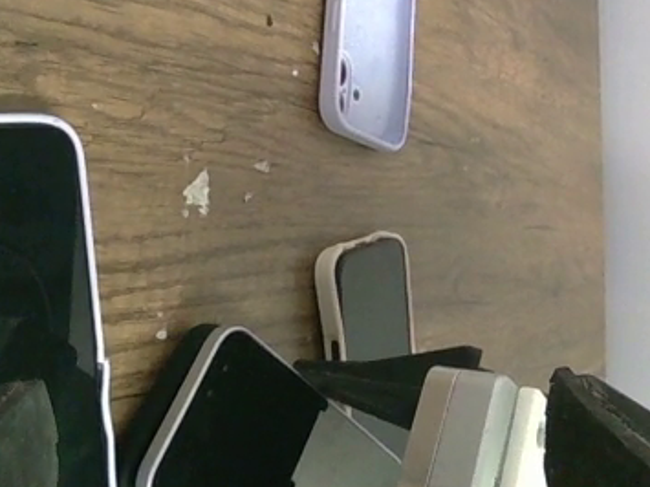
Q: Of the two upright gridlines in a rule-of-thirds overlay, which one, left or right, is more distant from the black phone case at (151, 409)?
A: right
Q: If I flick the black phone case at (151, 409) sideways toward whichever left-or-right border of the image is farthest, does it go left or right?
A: right
